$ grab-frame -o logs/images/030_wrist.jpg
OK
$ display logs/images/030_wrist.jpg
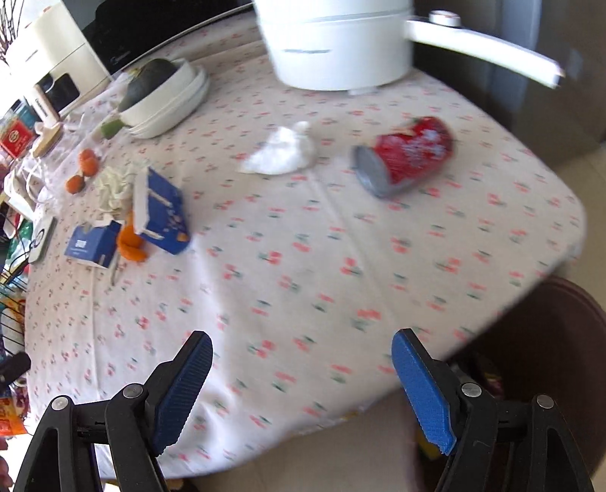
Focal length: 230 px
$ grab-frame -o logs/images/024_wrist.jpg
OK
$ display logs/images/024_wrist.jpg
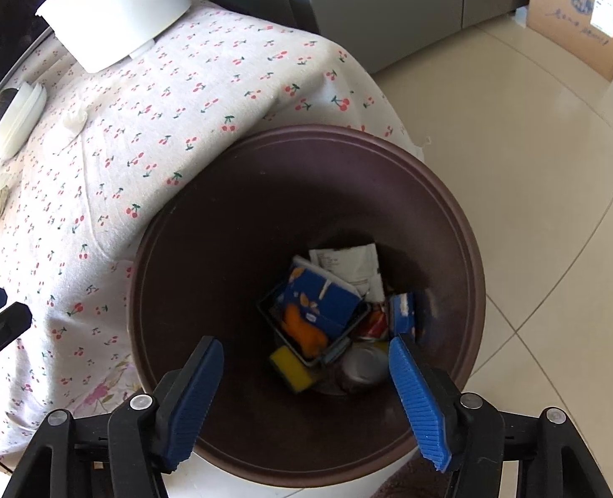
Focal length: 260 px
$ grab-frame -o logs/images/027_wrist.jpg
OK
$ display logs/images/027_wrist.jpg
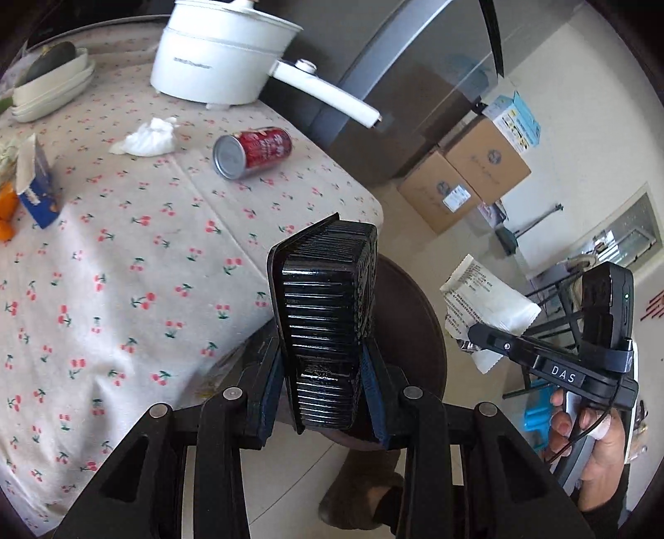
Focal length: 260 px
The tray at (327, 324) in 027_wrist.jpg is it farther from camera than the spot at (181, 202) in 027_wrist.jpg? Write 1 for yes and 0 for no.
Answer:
0
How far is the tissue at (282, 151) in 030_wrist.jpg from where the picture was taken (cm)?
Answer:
Estimated at 24.8 cm.
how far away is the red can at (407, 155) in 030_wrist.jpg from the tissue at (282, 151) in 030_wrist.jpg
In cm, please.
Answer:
About 12.0 cm.
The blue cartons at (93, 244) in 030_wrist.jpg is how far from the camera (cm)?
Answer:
Looks like 25.8 cm.
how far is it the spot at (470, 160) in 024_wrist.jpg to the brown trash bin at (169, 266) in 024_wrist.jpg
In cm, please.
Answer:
Somewhere around 47.9 cm.
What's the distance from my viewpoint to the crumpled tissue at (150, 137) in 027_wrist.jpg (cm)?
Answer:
I'd say 19.1 cm.
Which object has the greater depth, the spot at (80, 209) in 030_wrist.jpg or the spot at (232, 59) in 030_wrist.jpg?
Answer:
The spot at (232, 59) in 030_wrist.jpg.
